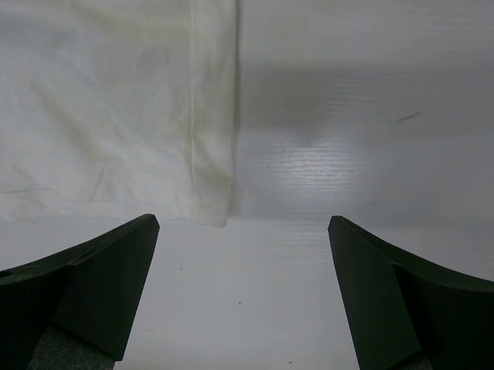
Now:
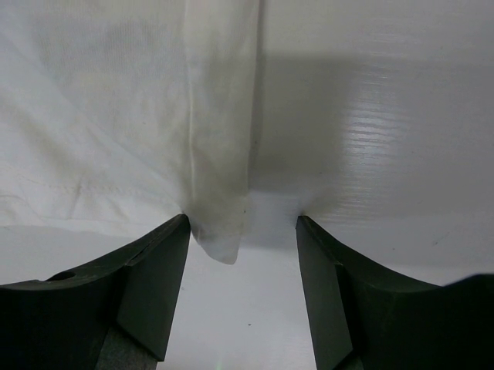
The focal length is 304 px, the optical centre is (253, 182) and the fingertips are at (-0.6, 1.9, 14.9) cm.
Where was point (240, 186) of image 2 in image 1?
[226, 166]
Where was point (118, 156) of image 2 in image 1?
[136, 146]
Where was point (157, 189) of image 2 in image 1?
[163, 171]
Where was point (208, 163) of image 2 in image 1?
[204, 146]
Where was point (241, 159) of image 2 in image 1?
[226, 144]
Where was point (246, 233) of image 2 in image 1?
[233, 203]
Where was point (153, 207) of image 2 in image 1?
[159, 188]
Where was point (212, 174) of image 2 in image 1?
[206, 156]
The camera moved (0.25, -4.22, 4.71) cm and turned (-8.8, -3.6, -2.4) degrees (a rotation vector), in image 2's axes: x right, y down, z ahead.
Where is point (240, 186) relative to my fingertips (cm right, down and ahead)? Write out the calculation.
Match in image 1: (226, 166)
Lens distortion: small
Corrected for the turn = (226, 166) rotated by (8.8, 3.6, 2.4) degrees = (247, 118)
Shift in y = 118 - 186 = -68 px
Pixels from centre = 118 - 182 = -64 px
Depth = (focal length · move down - pixels from centre · move ahead) / shift = (304 · (-4.22) - (-64) · 4.71) / (-68) = (-1282.88 - (-301.44)) / (-68) = -981.44 / (-68) = 14.4 cm
Right of the camera = (x - centre x) · depth / focal length = (240 - 253) · 14.4 / 304 = -0.6 cm
Down from the camera = (y - centre y) · depth / focal length = (186 - 182) · 14.4 / 304 = 0.2 cm
Offset = (right, down, depth) - fingertips = (-0.6, 0.2, 14.4) - (-0.6, 1.9, 14.9) = (0.0, -1.7, -0.5) cm
Between the fingers? maybe
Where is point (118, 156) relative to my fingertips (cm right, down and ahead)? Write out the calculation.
Match in image 1: (136, 146)
Lens distortion: small
Corrected for the turn = (136, 146) rotated by (8.8, 3.6, 2.4) degrees = (157, 94)
Shift in y = 94 - 156 = -62 px
Pixels from centre = 94 - 182 = -88 px
Depth = (focal length · move down - pixels from centre · move ahead) / shift = (304 · (-4.22) - (-88) · 4.71) / (-62) = (-1282.88 - (-414.48)) / (-62) = -868.4 / (-62) = 14.0 cm
Right of the camera = (x - centre x) · depth / focal length = (118 - 253) · 14.0 / 304 = -6.2 cm
Down from the camera = (y - centre y) · depth / focal length = (156 - 182) · 14.0 / 304 = -1.2 cm
Offset = (right, down, depth) - fingertips = (-6.2, -1.2, 14.0) - (-0.6, 1.9, 14.9) = (-5.6, -3.1, -0.9) cm
Between the fingers? no
